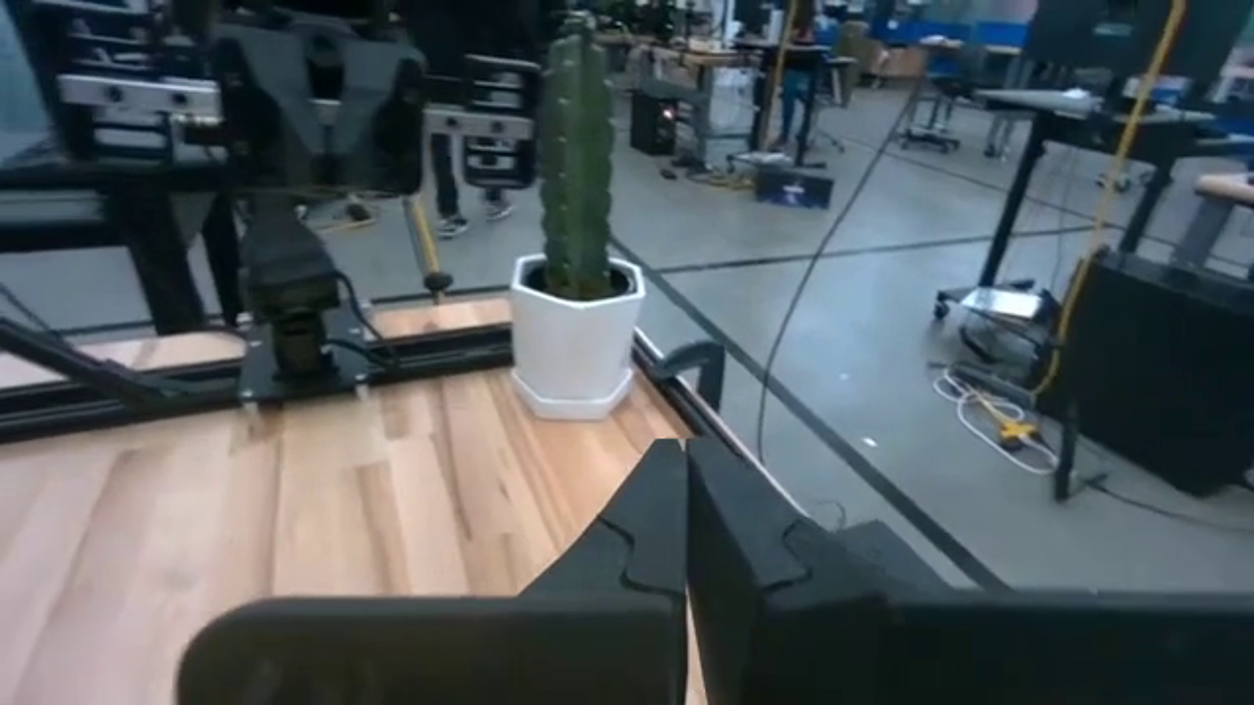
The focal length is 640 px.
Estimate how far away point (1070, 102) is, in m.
2.27
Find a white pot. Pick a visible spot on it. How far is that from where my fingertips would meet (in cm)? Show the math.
Where the fingertips would meet: pixel (683, 463), depth ≈ 10.9 cm
White pot: pixel (573, 333), depth ≈ 60.7 cm
Forward = object depth - fingertip depth = 60.7 - 10.9 = 49.8 cm
Right of the fingertips ≈ -5.7 cm
Down from the fingertips ≈ -3.9 cm
Total distance = √(forward² + right² + down²) = √(49.8² + (-5.7)² + (-3.9)²) = 50.3 cm
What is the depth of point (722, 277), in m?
3.34
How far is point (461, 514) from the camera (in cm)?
54.0
